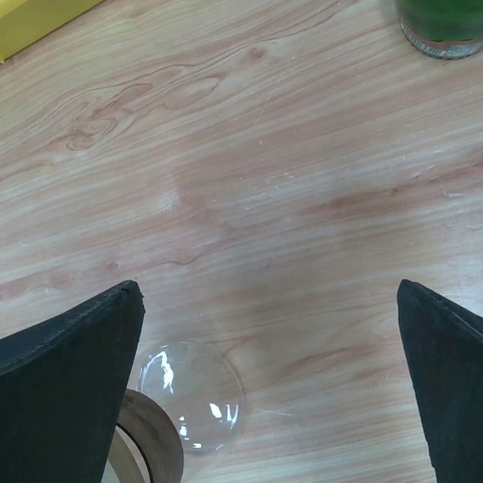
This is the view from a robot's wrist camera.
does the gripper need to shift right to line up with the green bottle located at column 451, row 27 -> Yep
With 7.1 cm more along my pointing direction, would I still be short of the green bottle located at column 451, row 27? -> Yep
